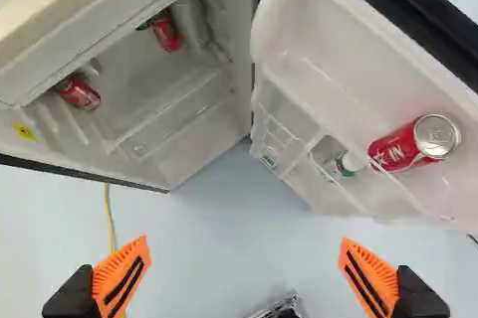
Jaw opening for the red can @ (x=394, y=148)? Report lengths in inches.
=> 2.0 in
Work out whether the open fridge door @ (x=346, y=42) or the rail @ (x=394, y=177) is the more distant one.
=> the rail
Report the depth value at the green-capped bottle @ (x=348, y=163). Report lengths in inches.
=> 16.8 in
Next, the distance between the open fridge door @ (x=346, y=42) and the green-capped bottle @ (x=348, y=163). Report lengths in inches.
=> 8.0 in
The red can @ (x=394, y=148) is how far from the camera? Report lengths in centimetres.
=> 29.3 cm
